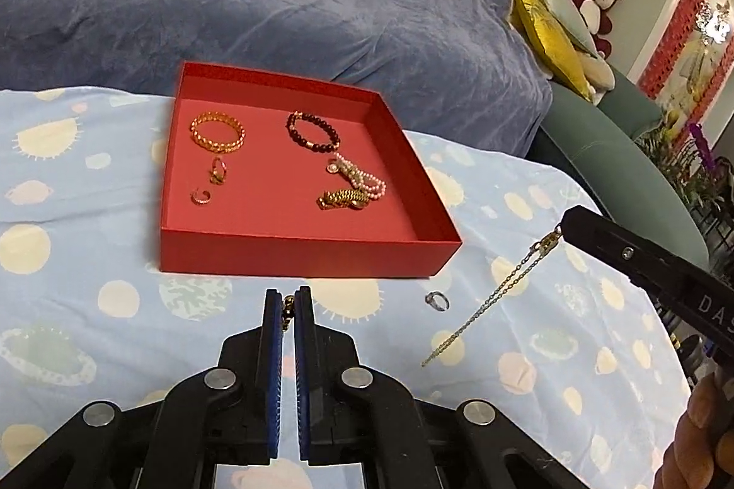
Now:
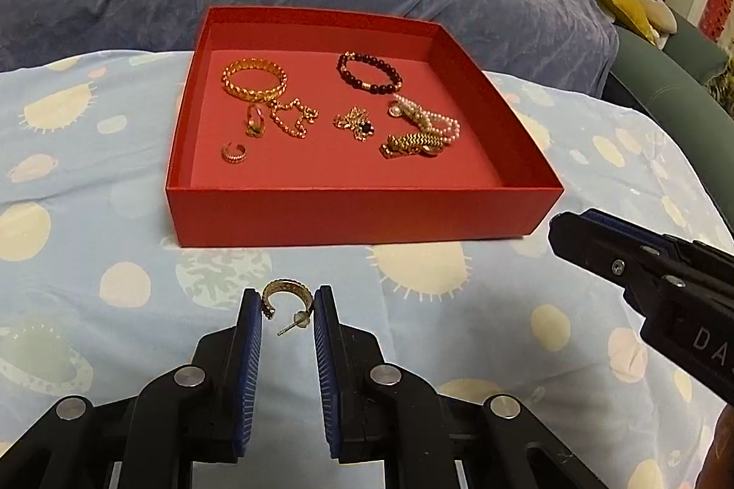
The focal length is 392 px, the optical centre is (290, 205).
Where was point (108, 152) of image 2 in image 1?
[96, 186]
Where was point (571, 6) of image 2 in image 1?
[510, 64]
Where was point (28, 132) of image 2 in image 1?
[22, 158]
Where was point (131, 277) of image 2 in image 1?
[124, 293]
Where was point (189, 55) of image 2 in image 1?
[162, 102]
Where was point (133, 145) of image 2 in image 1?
[118, 182]
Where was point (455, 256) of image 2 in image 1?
[372, 289]
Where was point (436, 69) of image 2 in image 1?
[370, 131]
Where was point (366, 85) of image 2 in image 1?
[309, 144]
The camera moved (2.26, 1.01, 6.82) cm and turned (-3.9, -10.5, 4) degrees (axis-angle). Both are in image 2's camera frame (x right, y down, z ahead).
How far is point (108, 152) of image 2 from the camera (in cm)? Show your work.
In image 1: (96, 186)
Lens distortion: too large to triangulate
Depth by eye ≈ 25.8 cm
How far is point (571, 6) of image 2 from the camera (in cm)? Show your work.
In image 1: (510, 64)
Lens distortion: too large to triangulate
Depth by eye ≈ 82.1 cm
